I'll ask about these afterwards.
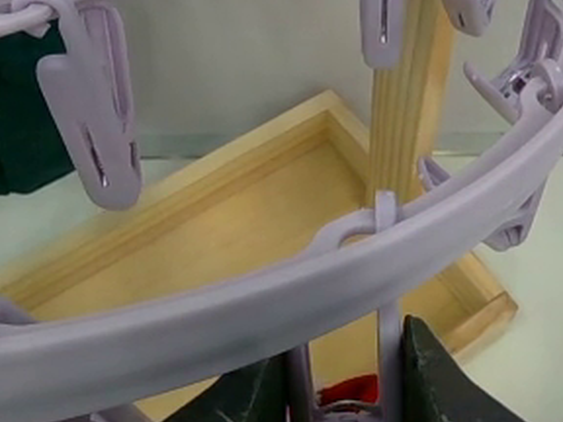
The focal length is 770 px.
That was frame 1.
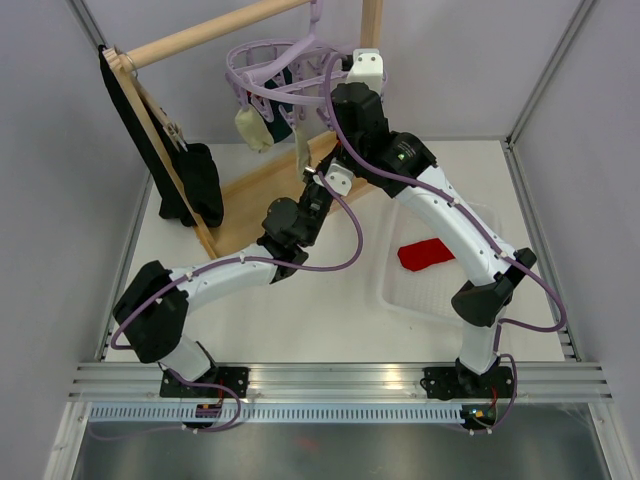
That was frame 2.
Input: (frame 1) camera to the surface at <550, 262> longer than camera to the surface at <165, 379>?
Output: yes
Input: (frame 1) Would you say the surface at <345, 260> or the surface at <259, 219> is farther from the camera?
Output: the surface at <259, 219>
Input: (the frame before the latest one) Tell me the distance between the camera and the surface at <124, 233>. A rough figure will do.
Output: about 23 inches
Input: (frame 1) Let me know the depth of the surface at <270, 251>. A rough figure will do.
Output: about 24 inches
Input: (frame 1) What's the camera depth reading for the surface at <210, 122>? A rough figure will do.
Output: about 27 inches
